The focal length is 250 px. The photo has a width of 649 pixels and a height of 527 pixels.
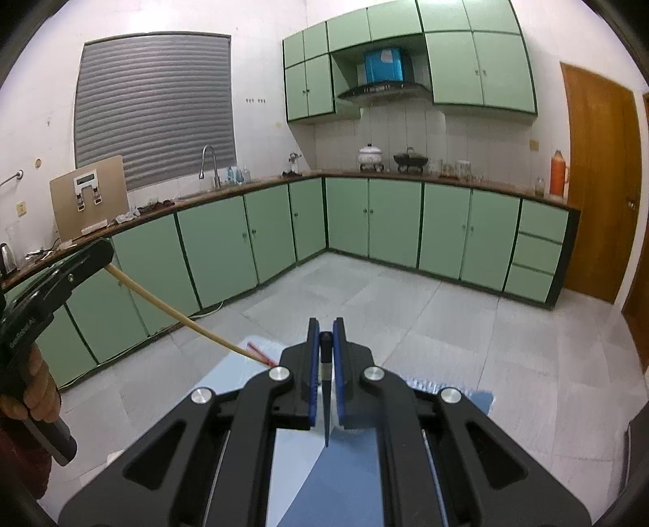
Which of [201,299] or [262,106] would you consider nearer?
[201,299]

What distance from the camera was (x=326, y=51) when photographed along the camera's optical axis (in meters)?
1.694

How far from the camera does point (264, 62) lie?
1882 millimetres

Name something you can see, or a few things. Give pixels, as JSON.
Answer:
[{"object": "dark utensil", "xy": [325, 389]}]

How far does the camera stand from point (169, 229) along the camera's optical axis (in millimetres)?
1285

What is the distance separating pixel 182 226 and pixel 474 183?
6.450ft

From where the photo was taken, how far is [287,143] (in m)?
2.454

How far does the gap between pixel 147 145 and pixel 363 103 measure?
2.003m

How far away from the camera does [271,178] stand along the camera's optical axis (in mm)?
2023

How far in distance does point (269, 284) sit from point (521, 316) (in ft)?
6.377

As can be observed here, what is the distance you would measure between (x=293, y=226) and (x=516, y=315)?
1.892 m

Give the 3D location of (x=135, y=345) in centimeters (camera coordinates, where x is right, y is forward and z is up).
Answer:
(-125.8, 122.2, -53.3)

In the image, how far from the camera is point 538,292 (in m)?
1.307

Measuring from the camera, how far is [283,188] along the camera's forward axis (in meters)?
1.889

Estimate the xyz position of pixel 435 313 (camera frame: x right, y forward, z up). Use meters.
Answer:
(0.714, 1.492, -0.317)

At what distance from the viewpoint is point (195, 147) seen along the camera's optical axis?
1720mm

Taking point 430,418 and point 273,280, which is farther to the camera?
point 273,280

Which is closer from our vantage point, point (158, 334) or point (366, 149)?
point (158, 334)
